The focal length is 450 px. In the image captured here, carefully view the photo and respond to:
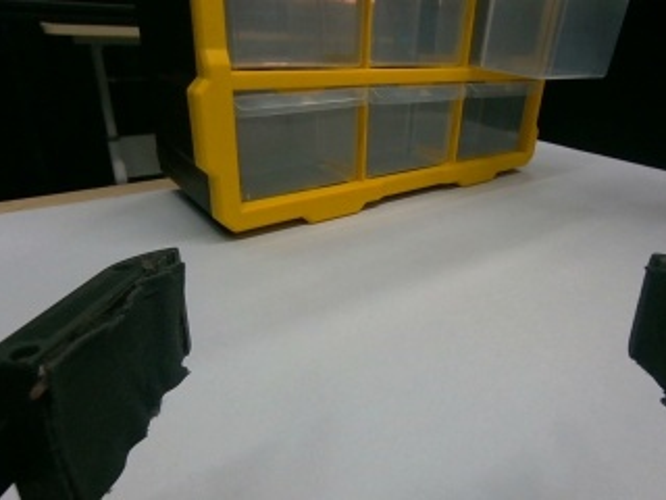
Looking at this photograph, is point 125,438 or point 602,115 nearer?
point 125,438

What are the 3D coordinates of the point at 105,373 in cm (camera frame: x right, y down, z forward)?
(-3.4, 1.8, 6.9)

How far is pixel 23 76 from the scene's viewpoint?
1114 mm

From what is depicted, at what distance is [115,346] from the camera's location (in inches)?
2.84

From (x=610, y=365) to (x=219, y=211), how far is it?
26.8cm

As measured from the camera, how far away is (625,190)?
482 mm

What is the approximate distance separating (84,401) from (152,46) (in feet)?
1.26

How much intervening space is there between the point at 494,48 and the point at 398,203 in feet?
0.55

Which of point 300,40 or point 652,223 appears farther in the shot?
point 652,223

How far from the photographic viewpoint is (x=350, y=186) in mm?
397

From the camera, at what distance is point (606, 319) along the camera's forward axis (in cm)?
26.2

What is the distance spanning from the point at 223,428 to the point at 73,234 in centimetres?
24.1

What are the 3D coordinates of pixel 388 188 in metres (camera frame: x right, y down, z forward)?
(0.052, -0.057, 0.421)

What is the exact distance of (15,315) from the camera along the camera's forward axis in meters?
0.26

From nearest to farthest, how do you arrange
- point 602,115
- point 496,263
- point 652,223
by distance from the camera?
1. point 496,263
2. point 652,223
3. point 602,115

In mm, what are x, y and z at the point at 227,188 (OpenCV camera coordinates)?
(-74, -44, 329)

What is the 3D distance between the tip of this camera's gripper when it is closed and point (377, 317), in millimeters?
154

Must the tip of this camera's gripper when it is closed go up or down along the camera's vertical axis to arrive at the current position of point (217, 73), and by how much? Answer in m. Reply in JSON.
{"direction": "up", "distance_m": 0.121}

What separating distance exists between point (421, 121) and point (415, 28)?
82 mm

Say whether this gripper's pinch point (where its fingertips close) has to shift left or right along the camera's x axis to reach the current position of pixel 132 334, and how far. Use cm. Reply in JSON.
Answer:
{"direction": "left", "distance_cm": 5.1}

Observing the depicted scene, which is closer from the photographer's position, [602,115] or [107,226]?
[107,226]

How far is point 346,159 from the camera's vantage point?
0.40m

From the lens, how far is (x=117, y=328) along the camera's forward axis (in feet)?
0.24

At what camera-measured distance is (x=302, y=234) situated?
1.201ft

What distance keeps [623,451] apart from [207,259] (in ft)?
0.88

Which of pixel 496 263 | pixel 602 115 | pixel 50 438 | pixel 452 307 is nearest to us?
pixel 50 438

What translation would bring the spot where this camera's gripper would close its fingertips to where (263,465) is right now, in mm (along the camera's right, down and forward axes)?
(-45, 75, 63)
